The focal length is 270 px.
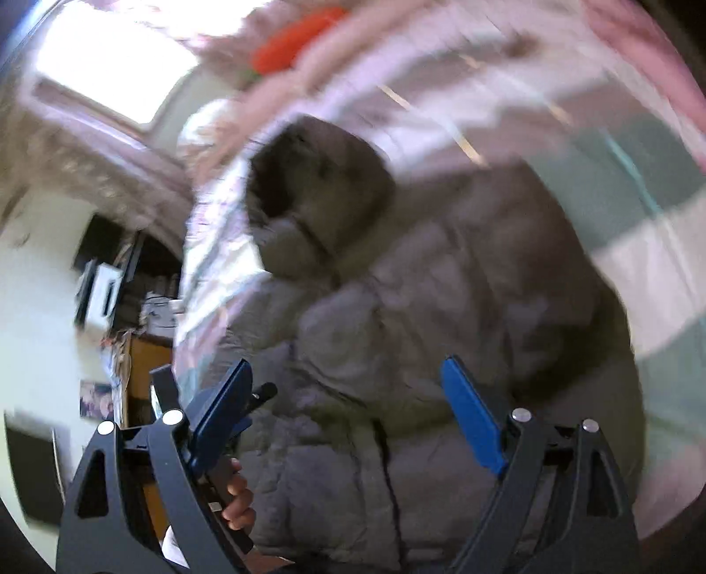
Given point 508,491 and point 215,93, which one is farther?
point 215,93

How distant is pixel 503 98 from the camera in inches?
12.68

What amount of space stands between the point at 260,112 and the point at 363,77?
0.55 meters

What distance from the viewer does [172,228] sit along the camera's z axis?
1.51 m

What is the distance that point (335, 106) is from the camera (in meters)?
0.62

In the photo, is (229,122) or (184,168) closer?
(229,122)

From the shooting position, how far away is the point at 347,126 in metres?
0.55

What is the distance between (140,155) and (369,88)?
4.820 feet

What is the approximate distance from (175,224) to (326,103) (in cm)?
138.7

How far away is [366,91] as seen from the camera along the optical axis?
561 mm

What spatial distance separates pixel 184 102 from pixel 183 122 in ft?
0.45

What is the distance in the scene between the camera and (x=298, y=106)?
0.78 metres

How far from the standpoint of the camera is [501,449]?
0.06 metres

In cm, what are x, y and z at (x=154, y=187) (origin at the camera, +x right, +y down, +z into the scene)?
(-118.6, -61.9, 126.8)

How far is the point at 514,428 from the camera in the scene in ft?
0.21

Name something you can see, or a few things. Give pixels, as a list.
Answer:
- bed (640, 283)

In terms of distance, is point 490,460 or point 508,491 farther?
point 490,460

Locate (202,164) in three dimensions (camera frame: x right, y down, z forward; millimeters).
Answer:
(-702, -599, 1075)
